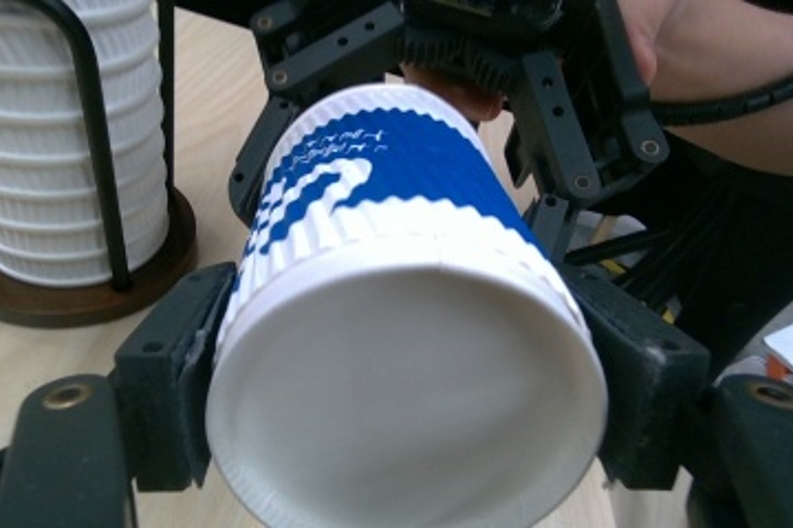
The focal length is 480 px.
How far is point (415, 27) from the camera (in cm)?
15.7
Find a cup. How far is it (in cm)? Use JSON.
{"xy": [408, 408], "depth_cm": 7.1}
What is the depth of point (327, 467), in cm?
7.6
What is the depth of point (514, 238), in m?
0.07
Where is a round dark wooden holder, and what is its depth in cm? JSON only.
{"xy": [18, 302], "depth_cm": 18.5}
